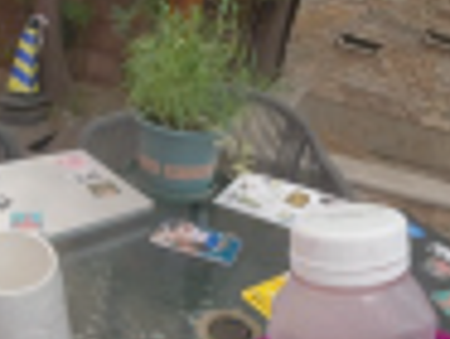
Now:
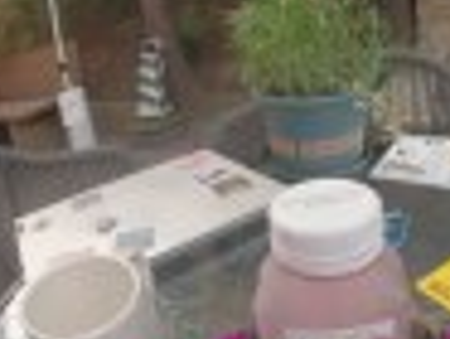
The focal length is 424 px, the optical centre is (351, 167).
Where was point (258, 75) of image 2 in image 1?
[143, 102]
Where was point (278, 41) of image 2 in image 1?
[165, 77]
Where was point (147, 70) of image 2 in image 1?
[26, 44]
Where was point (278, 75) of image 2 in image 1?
[158, 105]
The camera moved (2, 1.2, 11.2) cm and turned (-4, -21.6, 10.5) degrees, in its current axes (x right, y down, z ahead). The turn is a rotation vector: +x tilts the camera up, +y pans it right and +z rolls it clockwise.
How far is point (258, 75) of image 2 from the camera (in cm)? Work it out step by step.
Match in image 1: (143, 102)
Lens distortion: too large to triangulate
Depth ≈ 49.8 cm
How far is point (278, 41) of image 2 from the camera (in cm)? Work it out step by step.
Match in image 1: (165, 77)
Lens distortion: too large to triangulate
Depth ≈ 47.9 cm
